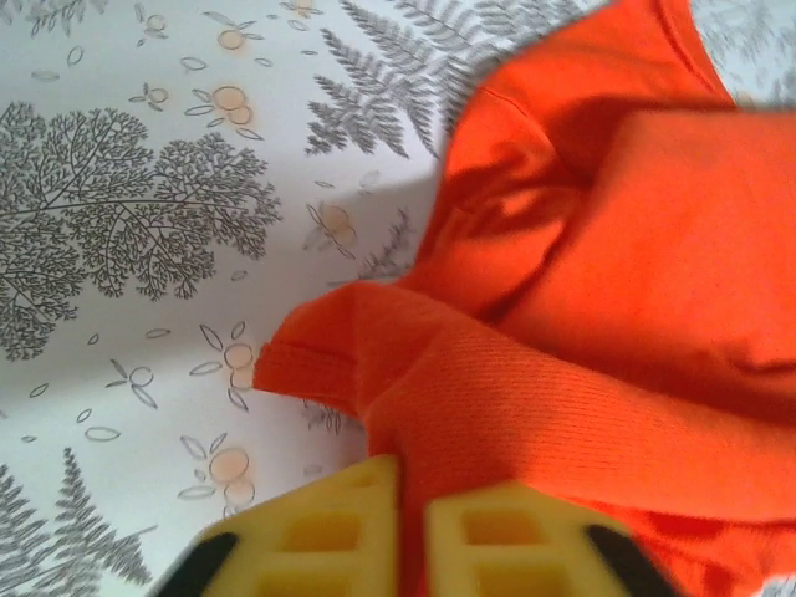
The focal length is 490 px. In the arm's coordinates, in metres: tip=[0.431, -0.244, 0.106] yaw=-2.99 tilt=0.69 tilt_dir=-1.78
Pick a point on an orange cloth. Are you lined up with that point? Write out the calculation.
Orange cloth: at (585, 341)
Spot straight below the gripper: (343, 438)
Error right in the image ≈ 0.086 m
Error up in the image ≈ 0.033 m
Image right, in the arm's axes = (cos(yaw), sin(yaw)) = (cos(-2.99), sin(-2.99)) = (-0.989, -0.151)
Image up, in the arm's axes = (-sin(yaw), cos(yaw)) = (0.151, -0.989)
Move = error right · image right + error up · image up = 0.086 · (-0.989, -0.151) + 0.033 · (0.151, -0.989) = (-0.080, -0.046) m
Goal = tip + move = (0.431, -0.244) + (-0.080, -0.046) = (0.351, -0.290) m
Distance to move = √((-0.080)² + (-0.046)²) = 0.092 m
Lined up (within 0.02 m)? 0.092 ≥ 0.02, so no
